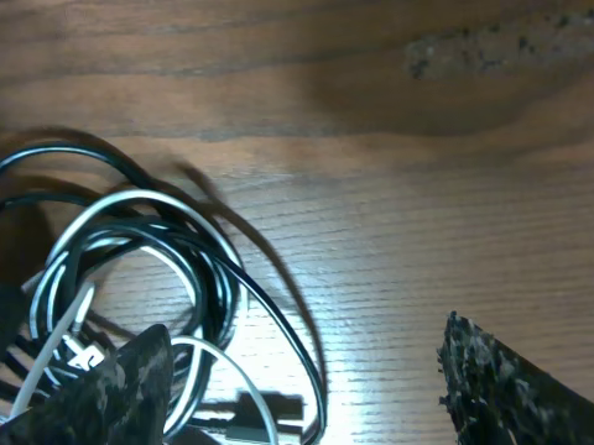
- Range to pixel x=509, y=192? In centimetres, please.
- That's 15.8 centimetres.
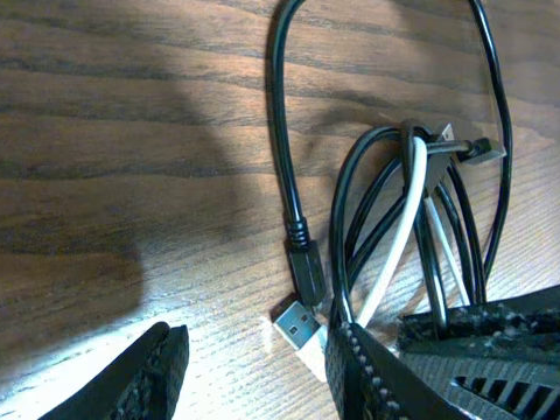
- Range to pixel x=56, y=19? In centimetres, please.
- That's 8.3 centimetres.
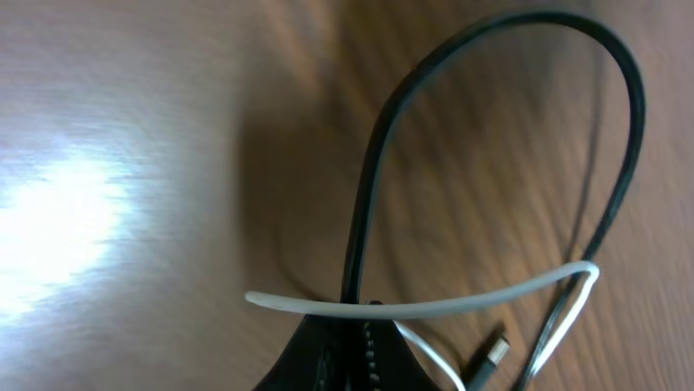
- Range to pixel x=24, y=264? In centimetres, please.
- That's 10.6 centimetres.
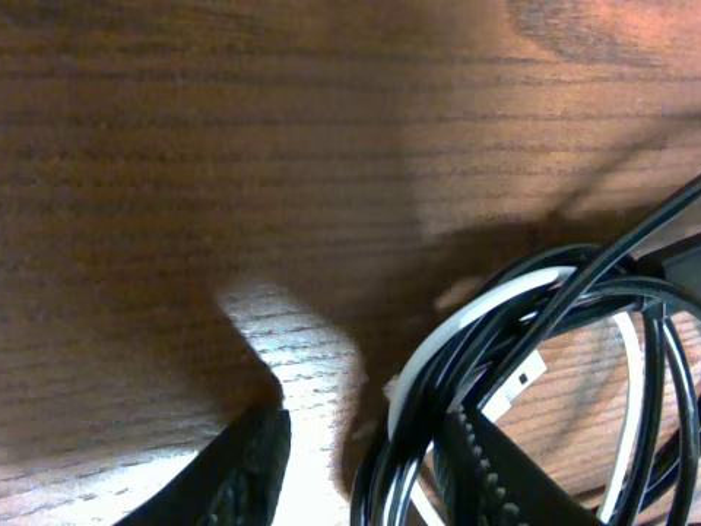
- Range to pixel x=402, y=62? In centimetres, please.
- That's 8.0 centimetres.
